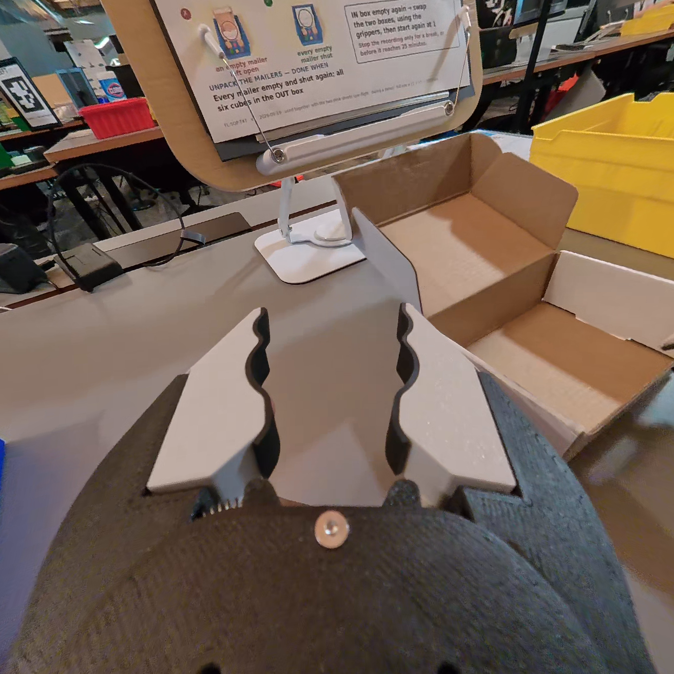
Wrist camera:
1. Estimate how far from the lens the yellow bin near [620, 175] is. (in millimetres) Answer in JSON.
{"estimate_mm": 294}
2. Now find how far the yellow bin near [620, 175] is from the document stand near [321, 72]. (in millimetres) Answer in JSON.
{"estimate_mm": 318}
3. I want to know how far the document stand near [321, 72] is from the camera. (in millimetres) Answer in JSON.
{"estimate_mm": 244}
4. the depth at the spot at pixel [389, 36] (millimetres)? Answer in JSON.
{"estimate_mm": 259}
